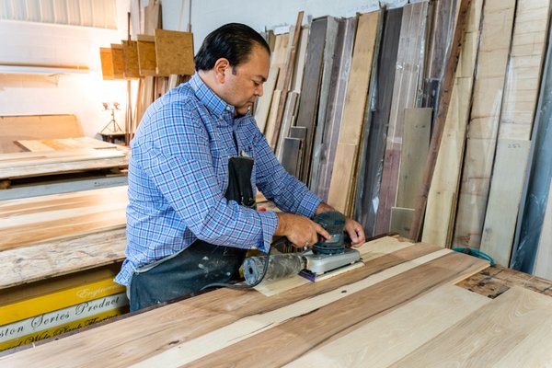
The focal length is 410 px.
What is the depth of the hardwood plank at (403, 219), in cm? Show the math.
Edges: (402, 207), (402, 236)
True span ≈ 20.2 cm
Apparent span = 236 - 207 = 29 px
Distance from the camera = focal length · true span / apparent span = 410 · 20.2 / 29 = 285.6 cm
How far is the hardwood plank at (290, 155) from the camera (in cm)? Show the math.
Edges: (295, 137), (290, 174)
True span ≈ 32.2 cm
Apparent span = √((295 - 290)² + (174 - 137)²) = 37 px
Distance from the camera = focal length · true span / apparent span = 410 · 32.2 / 37 = 356.8 cm
